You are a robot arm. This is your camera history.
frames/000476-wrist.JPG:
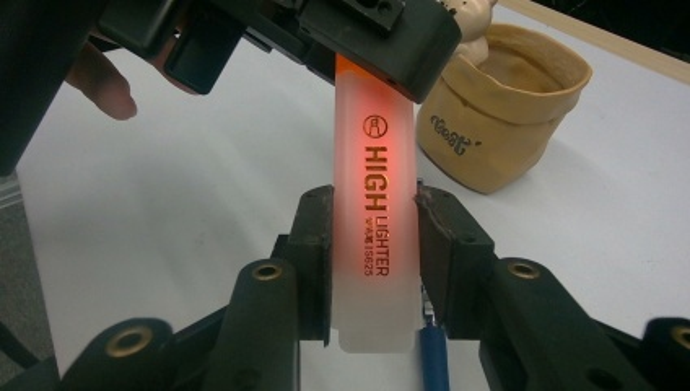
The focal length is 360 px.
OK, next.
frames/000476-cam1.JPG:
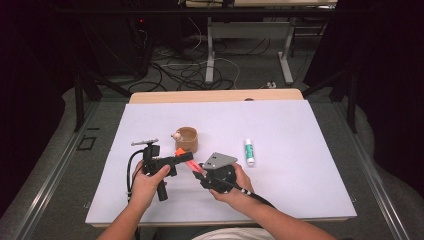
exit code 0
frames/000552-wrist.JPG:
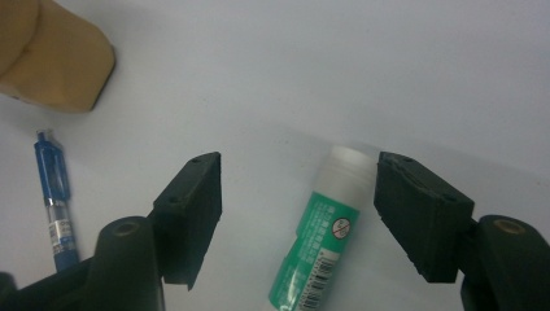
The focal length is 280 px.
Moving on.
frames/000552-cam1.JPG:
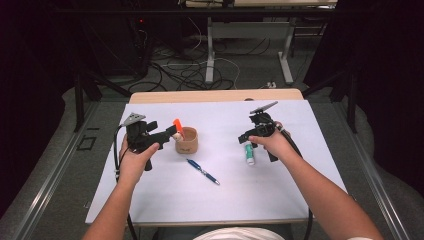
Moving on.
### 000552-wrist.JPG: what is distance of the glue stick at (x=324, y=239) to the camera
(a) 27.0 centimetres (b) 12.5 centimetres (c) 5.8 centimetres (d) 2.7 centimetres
b

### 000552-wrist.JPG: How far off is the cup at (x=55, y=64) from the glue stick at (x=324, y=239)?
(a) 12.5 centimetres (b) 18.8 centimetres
b

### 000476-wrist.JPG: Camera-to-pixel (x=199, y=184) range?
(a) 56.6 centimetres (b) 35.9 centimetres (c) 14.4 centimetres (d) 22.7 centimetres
d

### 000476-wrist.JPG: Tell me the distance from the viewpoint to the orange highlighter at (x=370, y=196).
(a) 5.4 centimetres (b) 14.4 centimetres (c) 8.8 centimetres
c

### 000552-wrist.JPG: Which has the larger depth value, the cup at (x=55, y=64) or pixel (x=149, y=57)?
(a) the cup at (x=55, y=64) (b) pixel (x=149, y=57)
b

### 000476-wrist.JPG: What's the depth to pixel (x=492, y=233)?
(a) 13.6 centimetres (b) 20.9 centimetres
b

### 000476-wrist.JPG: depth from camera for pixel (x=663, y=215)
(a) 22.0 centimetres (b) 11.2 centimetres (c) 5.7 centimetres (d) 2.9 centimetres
a

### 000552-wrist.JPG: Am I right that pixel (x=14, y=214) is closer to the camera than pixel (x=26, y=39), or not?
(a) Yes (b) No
b

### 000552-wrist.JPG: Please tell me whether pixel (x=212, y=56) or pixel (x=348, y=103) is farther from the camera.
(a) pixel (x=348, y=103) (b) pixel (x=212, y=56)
b

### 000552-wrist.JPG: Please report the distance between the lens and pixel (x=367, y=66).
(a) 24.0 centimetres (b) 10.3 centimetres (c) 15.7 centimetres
c

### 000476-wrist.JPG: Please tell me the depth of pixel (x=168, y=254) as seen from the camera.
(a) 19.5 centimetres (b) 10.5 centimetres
a

